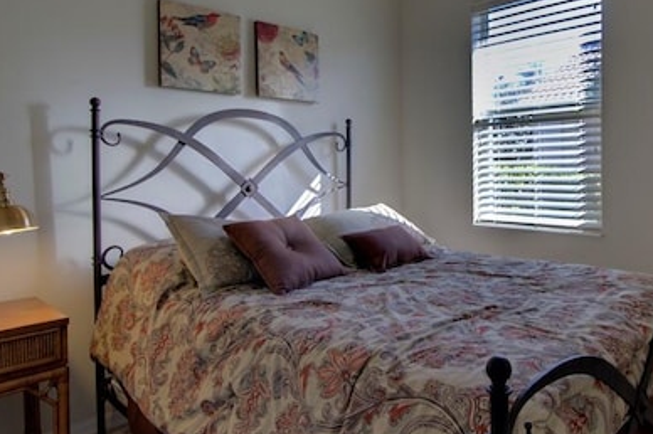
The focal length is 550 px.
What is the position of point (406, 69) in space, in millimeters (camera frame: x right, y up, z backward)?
(582, 1064, -3904)

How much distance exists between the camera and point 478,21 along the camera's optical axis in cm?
342

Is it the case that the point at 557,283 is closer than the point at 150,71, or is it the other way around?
the point at 557,283

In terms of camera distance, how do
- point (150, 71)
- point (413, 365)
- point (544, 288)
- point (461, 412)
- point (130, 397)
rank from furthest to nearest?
point (150, 71)
point (130, 397)
point (544, 288)
point (413, 365)
point (461, 412)

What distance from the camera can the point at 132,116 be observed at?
2.79 meters

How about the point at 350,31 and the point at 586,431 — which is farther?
the point at 350,31

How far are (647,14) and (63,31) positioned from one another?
2.78m

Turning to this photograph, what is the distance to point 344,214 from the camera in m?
2.87

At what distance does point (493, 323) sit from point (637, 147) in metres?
1.71

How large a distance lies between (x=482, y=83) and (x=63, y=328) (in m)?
2.63

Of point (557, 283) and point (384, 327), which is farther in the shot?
point (557, 283)

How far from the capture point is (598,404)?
4.06 ft

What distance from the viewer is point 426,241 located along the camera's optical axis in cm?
297

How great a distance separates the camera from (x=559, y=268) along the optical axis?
2240 millimetres

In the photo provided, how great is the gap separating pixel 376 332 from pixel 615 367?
2.06 ft

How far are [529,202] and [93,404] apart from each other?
2494mm

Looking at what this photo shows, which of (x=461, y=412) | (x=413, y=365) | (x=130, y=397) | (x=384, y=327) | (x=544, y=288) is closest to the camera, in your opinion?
(x=461, y=412)

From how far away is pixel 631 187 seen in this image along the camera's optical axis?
2708 mm

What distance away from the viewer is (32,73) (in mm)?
2528

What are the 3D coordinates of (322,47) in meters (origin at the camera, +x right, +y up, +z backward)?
(-0.02, 1.06, -3.47)

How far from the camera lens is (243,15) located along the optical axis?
312 centimetres

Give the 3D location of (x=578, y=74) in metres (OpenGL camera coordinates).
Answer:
(1.41, 0.80, -2.91)

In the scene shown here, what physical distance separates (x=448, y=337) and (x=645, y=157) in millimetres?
1875
